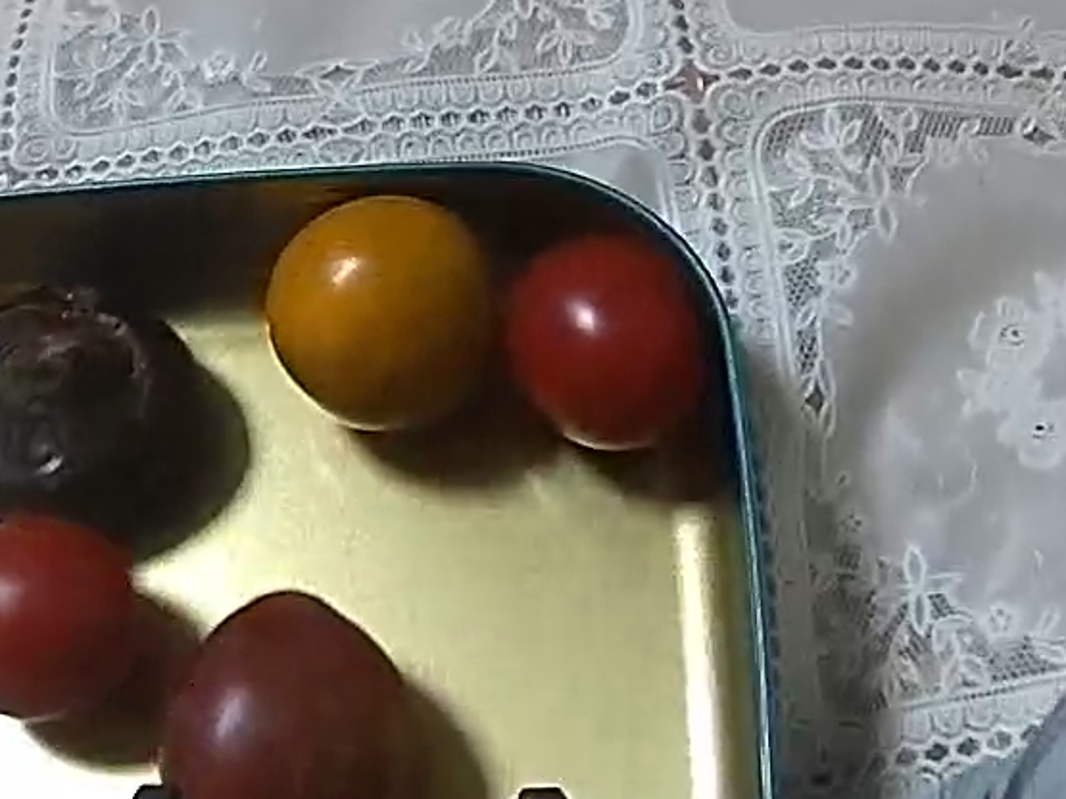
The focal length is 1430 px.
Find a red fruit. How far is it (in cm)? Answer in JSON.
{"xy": [609, 360], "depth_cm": 21.9}
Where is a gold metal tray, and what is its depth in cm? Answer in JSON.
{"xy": [579, 609], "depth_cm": 22.9}
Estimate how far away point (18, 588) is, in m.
0.21
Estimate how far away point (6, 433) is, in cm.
23.4
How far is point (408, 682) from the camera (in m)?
0.23
